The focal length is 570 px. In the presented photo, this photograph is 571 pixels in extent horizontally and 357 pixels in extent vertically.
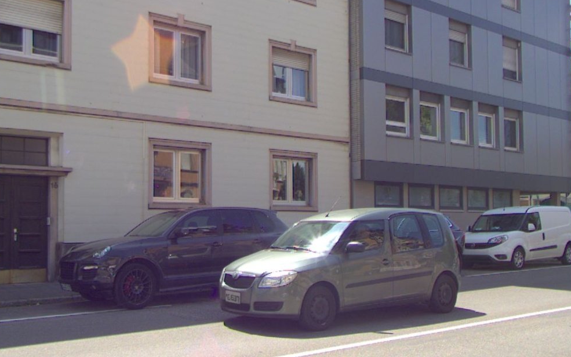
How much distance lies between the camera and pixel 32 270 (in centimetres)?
1208

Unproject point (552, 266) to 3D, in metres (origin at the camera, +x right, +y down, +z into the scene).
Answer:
(7.21, 2.36, 16.91)

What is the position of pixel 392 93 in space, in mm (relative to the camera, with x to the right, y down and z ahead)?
(3511, -2727, 20070)

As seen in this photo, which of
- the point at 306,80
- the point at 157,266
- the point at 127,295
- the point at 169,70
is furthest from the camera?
the point at 306,80

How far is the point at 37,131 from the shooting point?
1218 cm

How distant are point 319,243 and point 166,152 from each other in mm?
10078

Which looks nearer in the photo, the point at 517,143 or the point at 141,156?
the point at 141,156

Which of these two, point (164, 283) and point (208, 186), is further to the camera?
point (208, 186)

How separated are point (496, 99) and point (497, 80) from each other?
3.25 ft

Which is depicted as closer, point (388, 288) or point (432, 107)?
point (388, 288)

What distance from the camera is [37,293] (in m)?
10.2

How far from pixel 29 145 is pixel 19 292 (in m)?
4.60

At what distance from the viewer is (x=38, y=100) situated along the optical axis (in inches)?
474

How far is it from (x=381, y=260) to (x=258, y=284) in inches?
70.0

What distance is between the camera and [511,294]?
35.6 feet

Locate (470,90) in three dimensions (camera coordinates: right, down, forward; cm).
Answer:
(676, -312, 2271)

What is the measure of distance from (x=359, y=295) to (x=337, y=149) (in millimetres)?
10677

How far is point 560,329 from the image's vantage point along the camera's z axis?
305 inches

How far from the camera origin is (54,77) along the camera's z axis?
12374mm

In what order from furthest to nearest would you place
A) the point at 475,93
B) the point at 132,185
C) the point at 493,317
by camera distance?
1. the point at 475,93
2. the point at 132,185
3. the point at 493,317

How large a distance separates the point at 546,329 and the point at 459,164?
1482 centimetres

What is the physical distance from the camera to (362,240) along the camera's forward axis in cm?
852

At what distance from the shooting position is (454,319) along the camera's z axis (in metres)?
8.23
